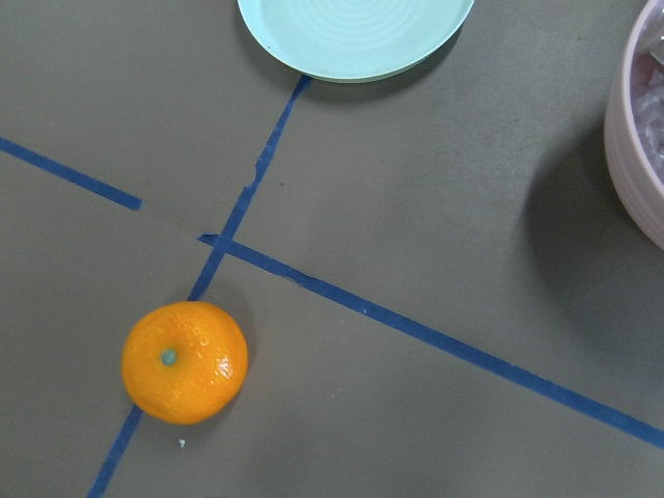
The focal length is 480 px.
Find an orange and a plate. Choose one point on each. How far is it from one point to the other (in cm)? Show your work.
Orange: pixel (185, 360), depth ≈ 28.1 cm
Plate: pixel (335, 40), depth ≈ 36.7 cm
Gap across the image ≈ 24.1 cm
Depth gap = 36.7 - 28.1 = 8.6 cm
Total distance = √(gap across the image² + depth gap²) = √(24.1² + 8.6²) = 25.6 cm
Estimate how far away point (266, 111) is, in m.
0.364
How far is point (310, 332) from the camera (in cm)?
32.9
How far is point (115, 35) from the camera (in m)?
0.390
